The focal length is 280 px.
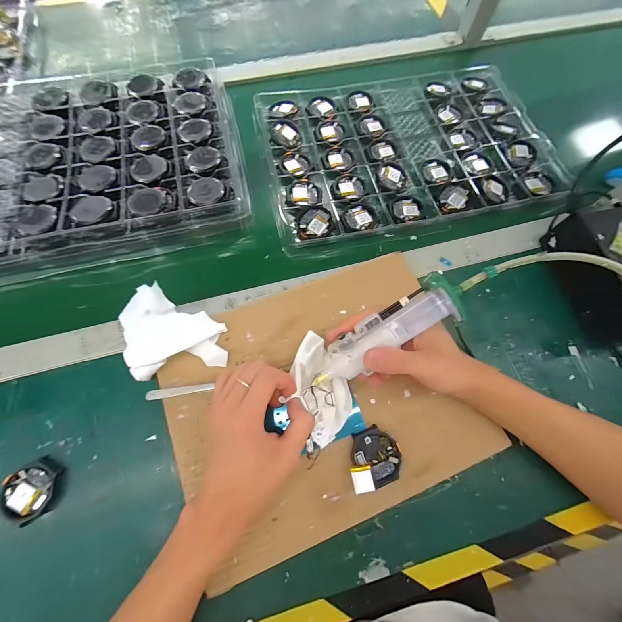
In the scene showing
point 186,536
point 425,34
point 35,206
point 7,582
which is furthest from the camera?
point 425,34

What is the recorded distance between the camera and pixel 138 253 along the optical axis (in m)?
0.388

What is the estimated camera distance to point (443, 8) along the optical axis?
0.589 metres

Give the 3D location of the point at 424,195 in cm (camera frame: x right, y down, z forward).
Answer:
(16.5, -16.8, 41.0)

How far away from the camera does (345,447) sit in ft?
0.950

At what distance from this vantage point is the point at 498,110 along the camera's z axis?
476 millimetres

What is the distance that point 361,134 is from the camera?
45.6cm

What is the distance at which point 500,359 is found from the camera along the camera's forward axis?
33.5 centimetres

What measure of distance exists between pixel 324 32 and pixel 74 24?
494mm

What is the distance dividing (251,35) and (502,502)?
0.849m

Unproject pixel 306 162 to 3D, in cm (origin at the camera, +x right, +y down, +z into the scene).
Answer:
(-0.7, -22.8, 43.4)

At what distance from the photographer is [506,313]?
1.163 feet

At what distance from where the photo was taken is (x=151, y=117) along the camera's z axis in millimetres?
409

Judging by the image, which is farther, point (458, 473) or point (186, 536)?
point (458, 473)

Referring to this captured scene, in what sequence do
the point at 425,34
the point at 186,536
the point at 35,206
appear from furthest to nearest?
the point at 425,34, the point at 35,206, the point at 186,536

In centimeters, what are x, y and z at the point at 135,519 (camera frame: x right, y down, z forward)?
(-17.1, 20.3, 27.5)

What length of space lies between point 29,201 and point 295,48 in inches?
20.65

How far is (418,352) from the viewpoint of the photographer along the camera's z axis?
23.6 cm

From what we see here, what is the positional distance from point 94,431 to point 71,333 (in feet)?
0.398

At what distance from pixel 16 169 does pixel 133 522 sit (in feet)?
1.561

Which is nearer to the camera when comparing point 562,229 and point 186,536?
point 186,536

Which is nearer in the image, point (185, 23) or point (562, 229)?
point (562, 229)

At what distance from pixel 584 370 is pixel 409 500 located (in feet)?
0.846
